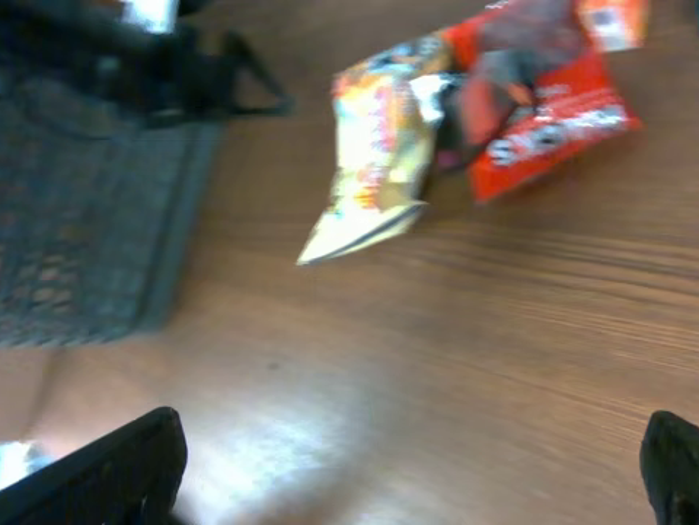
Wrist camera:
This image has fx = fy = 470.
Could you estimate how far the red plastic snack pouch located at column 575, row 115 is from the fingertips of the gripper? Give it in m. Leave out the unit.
0.28
